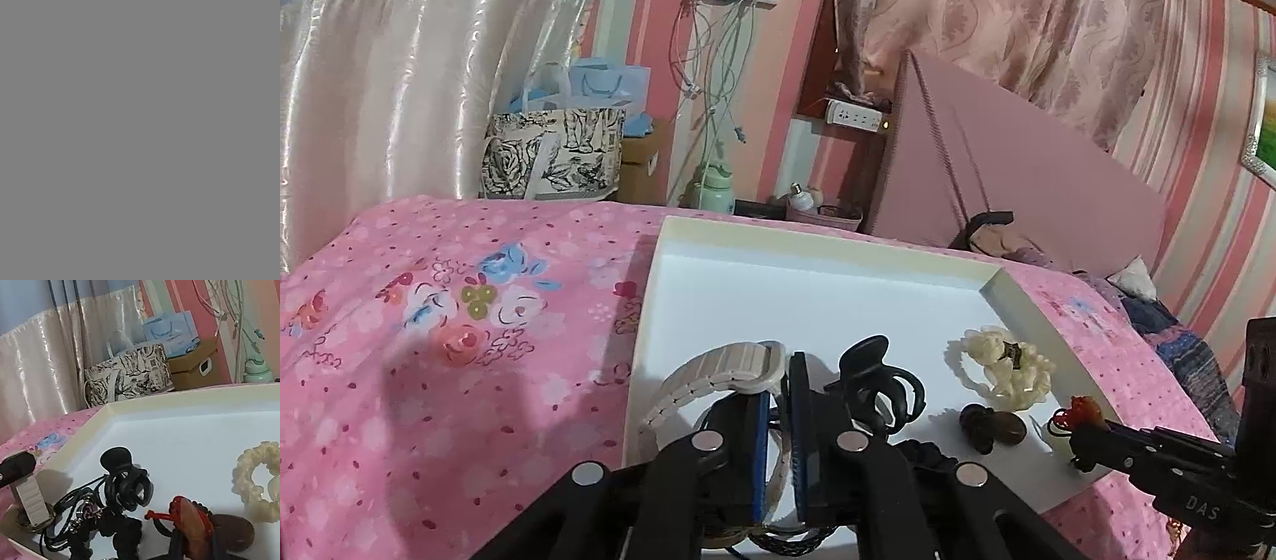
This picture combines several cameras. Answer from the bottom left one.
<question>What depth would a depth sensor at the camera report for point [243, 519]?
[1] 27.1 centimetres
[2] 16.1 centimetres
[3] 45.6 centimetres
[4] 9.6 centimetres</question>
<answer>2</answer>
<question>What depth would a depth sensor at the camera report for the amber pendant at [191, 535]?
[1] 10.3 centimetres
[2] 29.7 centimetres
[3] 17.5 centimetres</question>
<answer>1</answer>
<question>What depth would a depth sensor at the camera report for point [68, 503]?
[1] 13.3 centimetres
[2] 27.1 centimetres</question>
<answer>2</answer>
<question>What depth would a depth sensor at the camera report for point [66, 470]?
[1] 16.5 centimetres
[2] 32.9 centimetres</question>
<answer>2</answer>
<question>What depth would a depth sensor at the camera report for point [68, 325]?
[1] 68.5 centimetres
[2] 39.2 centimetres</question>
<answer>1</answer>
